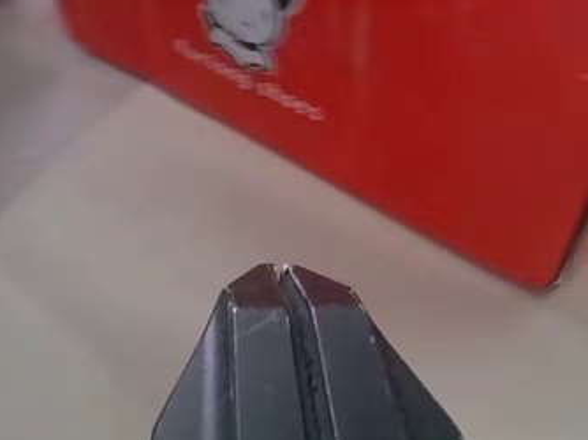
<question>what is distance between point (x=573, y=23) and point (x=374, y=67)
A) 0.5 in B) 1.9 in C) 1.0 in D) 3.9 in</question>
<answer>B) 1.9 in</answer>
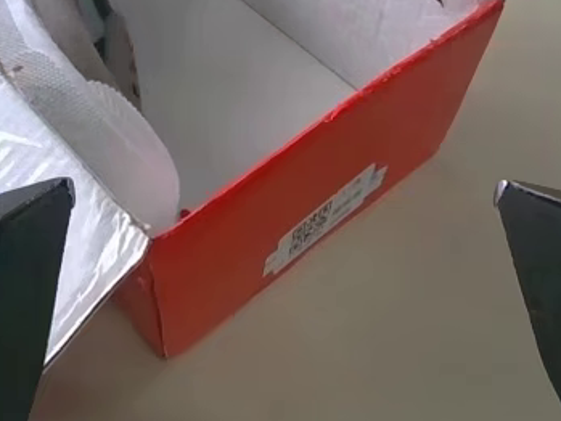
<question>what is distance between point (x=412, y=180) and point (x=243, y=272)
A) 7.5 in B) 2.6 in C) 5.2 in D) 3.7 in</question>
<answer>D) 3.7 in</answer>
